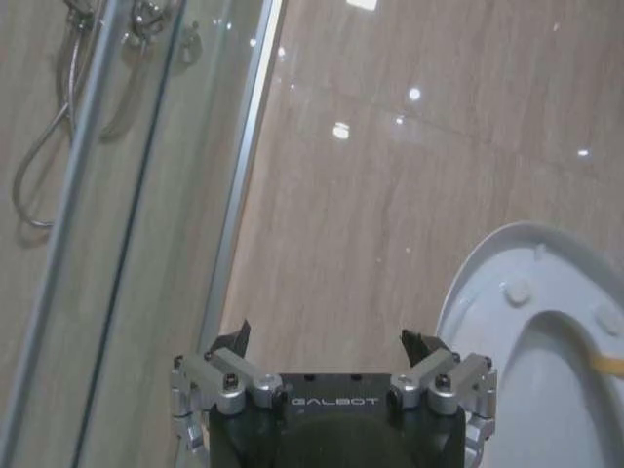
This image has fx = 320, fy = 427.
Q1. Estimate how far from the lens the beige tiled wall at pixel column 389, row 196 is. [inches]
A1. 29.0 inches.

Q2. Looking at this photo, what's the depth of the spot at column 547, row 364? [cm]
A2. 51.3 centimetres.

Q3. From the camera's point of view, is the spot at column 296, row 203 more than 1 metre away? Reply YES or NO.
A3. NO.

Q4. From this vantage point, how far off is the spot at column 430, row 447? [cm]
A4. 10.8 centimetres.

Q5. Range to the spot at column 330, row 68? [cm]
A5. 76.1 centimetres.

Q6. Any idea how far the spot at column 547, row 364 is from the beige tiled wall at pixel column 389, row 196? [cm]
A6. 38.0 centimetres.

